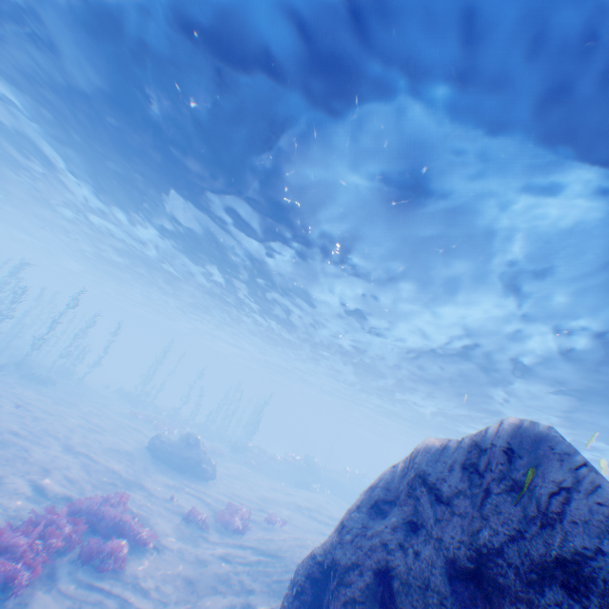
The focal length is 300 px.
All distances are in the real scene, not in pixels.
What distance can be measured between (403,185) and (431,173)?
86 cm

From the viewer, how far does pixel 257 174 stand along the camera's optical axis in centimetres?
1108

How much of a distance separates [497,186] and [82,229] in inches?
1285

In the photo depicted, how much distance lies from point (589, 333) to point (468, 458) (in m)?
10.0

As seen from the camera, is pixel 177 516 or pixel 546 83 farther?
pixel 177 516

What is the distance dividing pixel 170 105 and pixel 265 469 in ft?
111

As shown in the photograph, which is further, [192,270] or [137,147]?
[192,270]

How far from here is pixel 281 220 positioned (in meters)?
12.9

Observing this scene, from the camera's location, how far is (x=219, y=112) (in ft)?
30.7

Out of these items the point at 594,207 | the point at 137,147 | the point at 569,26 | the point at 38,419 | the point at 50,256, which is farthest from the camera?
the point at 50,256

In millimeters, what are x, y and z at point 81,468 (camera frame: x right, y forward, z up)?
(-10093, 13773, -7425)

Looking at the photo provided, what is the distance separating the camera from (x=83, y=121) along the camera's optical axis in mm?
12875

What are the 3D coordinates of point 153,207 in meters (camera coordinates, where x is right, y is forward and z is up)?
(-8.58, 17.31, 5.49)

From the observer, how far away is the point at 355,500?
665cm

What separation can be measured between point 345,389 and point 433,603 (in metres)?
38.5

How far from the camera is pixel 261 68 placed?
760 centimetres

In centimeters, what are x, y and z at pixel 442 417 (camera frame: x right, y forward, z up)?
(1408, 3119, -1155)

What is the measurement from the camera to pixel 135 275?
1389 inches

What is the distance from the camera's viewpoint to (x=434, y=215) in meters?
9.24

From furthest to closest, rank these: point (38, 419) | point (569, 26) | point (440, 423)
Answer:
point (440, 423), point (38, 419), point (569, 26)

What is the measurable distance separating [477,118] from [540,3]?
1892mm

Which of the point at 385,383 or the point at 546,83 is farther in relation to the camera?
the point at 385,383

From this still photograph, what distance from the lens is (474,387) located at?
794 inches
